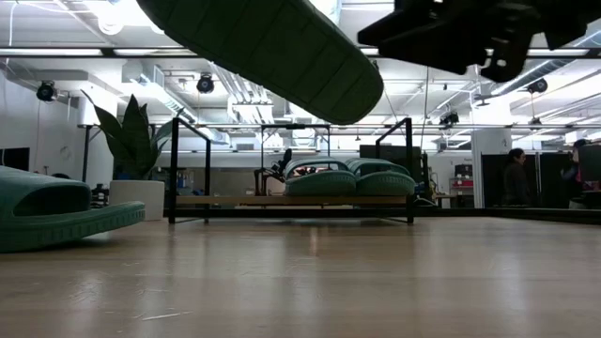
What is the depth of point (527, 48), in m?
0.231
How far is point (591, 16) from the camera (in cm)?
31.7
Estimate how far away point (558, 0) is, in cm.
28.5
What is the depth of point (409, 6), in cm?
31.4
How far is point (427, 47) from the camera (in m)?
0.274
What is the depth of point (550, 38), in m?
0.324
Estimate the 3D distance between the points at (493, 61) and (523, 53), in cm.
3.2
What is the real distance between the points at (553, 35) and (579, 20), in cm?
2.5
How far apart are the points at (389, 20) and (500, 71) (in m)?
0.126
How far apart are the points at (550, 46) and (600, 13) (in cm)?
5.0
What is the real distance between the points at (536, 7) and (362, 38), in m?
0.144
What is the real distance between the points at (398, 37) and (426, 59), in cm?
3.4
